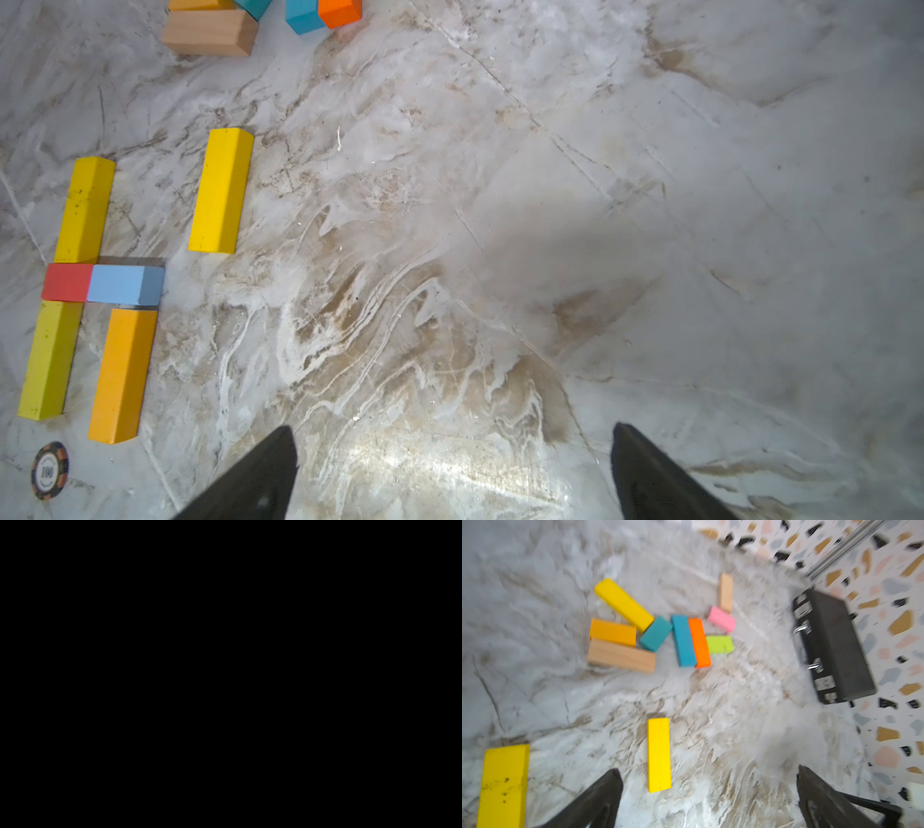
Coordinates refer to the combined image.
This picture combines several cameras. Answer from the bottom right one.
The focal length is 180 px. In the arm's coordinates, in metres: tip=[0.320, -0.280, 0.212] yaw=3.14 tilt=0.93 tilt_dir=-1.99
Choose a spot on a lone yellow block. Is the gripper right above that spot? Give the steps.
Lone yellow block: at (659, 755)
Going straight down, the gripper lands at: (643, 758)
Error right in the picture ~ 0.019 m
Error up in the picture ~ 0.004 m
Picture right, in the arm's axes = (cos(yaw), sin(yaw)) = (cos(3.14), sin(3.14)) = (-1.000, 0.002)
Picture up, in the arm's axes = (-sin(yaw), cos(yaw)) = (-0.002, -1.000)
Move = error right * picture right + error up * picture up = 0.019 * (-1.000, 0.002) + 0.004 * (-0.002, -1.000) = (-0.019, -0.004) m
Target = tip + move = (0.320, -0.280) + (-0.019, -0.004) = (0.301, -0.284) m
Length of the move = sqrt((-0.019)**2 + (-0.004)**2) = 0.019 m
Lined up (within 0.02 m)? 0.019 < 0.02, so yes
